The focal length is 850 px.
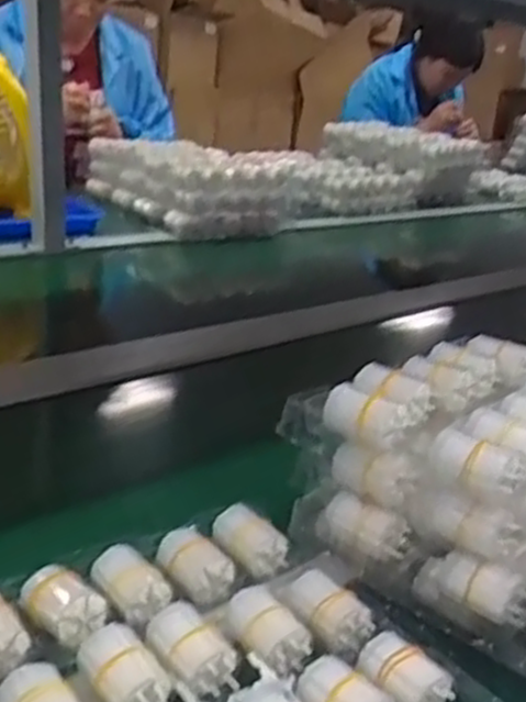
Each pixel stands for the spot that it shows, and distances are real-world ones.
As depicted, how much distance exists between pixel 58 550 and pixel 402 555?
4.368 ft

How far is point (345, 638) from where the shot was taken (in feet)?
1.89

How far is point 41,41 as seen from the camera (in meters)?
1.42

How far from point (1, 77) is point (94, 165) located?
38.5 centimetres

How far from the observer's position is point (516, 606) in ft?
1.85

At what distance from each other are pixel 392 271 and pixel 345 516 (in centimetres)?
176.8

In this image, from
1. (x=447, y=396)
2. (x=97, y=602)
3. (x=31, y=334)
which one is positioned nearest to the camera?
(x=97, y=602)

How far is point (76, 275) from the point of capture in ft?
7.54

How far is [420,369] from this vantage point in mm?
745

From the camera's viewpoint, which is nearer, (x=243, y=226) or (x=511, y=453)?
(x=511, y=453)

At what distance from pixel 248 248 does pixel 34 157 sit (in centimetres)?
52.7

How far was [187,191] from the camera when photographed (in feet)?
5.78

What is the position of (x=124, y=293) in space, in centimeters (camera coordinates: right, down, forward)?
(-37.2, -14.6, 241.0)

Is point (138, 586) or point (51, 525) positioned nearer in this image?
point (138, 586)

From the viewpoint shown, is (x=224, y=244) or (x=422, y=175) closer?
(x=224, y=244)

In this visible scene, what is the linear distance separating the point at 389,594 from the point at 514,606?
0.10 metres

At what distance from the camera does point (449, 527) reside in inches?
23.60

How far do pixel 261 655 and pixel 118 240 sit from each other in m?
1.25

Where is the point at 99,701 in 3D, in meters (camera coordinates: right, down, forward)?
(-0.100, 0.213, 0.505)

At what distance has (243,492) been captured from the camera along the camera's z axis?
6.020ft

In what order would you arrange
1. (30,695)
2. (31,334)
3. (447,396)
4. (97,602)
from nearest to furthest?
(30,695), (97,602), (447,396), (31,334)

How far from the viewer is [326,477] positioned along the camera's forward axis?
0.68m

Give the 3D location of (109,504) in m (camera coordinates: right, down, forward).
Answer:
(-0.321, 0.325, 1.791)
